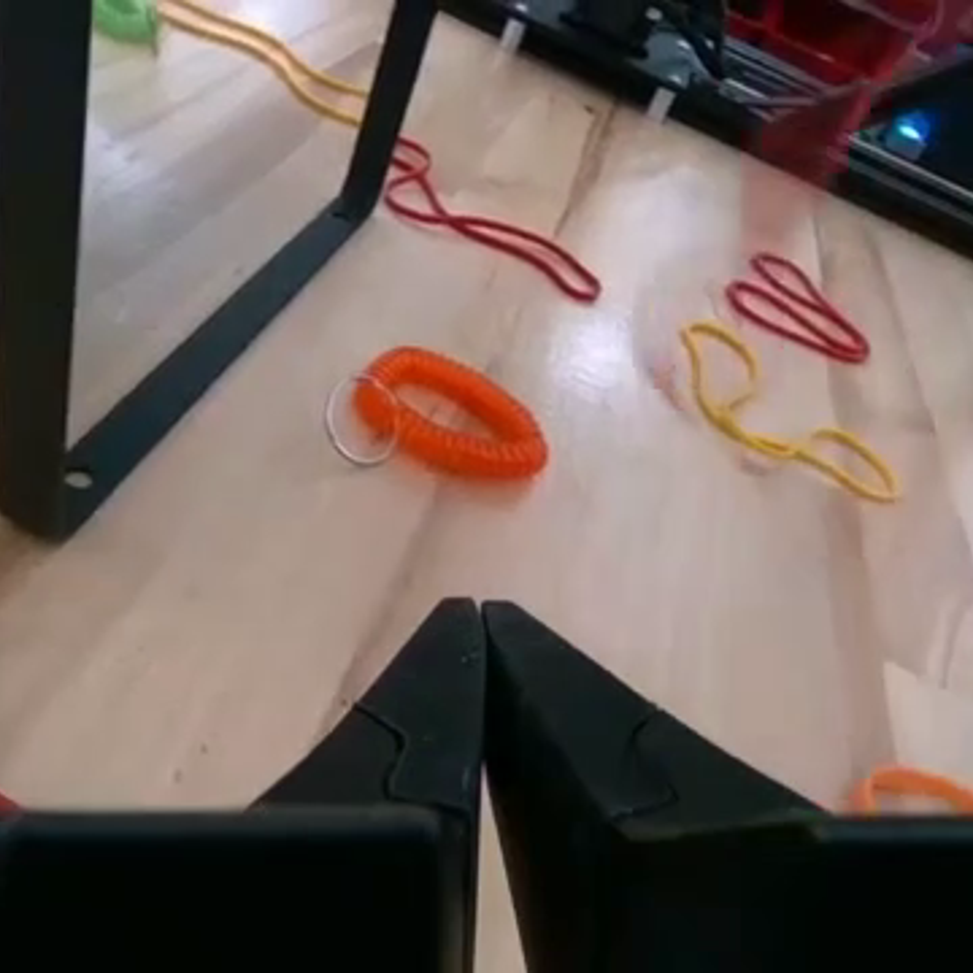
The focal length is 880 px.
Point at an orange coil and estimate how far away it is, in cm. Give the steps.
Location: (506, 455)
Endpoints: (365, 373), (544, 463)
Size in pixels = √((544 − 365)² + (463 − 373)²) = 200 px
Actual size ≈ 5.8 cm
Distance = focal length × actual size / size in pixels = 880 × 5.8 / 200 = 25.5 cm
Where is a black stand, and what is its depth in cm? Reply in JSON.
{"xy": [60, 477], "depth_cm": 17.7}
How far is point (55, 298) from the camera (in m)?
0.145
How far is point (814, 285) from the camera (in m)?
0.447
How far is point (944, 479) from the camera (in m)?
0.344
